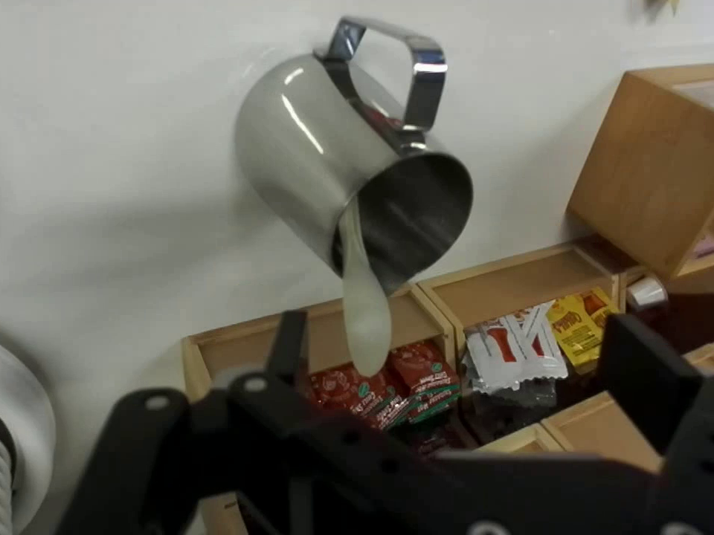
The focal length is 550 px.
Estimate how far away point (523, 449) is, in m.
0.295
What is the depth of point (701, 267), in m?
0.378
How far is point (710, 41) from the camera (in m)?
0.382
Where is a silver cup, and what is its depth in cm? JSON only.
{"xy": [332, 146], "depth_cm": 20.3}
